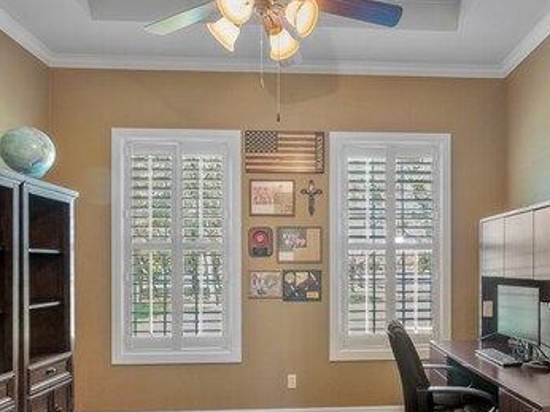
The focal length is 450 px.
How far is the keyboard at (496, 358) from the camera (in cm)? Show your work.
Opposite edges: (477, 349), (518, 366)
Physical span ~ 26.7 cm
Span in pixels = sqrt((518 - 477)**2 + (366 - 349)**2) = 44 px
Distance = focal length * physical span / span in pixels = 450 * 26.7 / 44 = 273.1 cm
